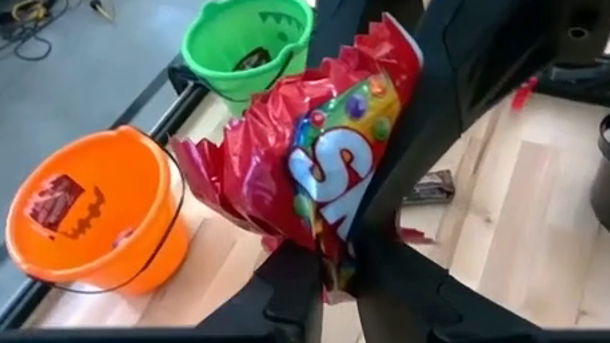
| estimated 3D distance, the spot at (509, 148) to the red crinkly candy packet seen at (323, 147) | 50 cm |
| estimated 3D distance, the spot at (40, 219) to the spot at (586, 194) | 59 cm |
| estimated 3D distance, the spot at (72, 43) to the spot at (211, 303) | 240 cm |
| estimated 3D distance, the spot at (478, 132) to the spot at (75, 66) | 228 cm |
